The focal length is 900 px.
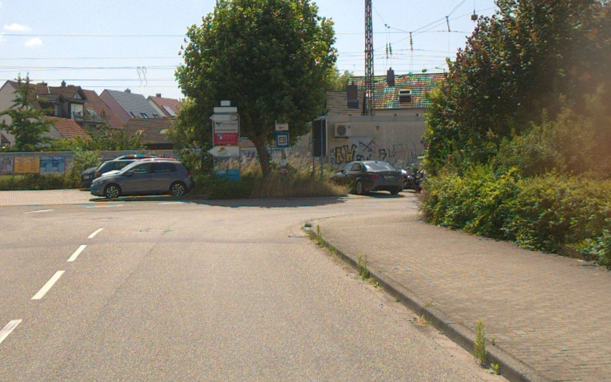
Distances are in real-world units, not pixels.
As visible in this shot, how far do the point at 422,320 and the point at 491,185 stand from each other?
27.2ft

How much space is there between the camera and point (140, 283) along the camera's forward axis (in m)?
11.5

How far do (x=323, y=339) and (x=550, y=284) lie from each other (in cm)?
353

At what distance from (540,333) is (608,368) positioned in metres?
1.31

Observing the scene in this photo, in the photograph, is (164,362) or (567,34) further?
(567,34)

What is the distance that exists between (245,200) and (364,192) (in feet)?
21.0

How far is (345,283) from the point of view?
11.9 meters

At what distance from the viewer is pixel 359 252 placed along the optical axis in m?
14.8

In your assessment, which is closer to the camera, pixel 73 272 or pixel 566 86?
pixel 73 272

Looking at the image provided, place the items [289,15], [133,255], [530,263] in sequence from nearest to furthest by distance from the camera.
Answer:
[530,263] < [133,255] < [289,15]

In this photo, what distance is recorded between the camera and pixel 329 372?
672 cm

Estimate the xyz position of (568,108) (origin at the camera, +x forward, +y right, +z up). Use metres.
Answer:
(18.31, 5.19, 1.57)

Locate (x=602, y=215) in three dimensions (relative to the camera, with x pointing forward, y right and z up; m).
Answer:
(12.39, 3.94, -0.31)

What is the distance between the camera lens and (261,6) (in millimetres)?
37533

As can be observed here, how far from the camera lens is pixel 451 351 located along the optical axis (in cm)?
763

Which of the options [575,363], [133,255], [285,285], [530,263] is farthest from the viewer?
[133,255]

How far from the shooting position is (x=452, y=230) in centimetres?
1775

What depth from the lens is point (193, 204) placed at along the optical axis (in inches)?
1318

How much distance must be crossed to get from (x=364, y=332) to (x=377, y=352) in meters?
0.86

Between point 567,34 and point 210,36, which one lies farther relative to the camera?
point 210,36

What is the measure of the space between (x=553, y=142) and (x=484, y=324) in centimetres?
980

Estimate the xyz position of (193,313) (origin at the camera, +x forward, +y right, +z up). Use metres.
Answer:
(9.34, -1.16, -1.22)

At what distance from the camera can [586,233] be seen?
1351cm
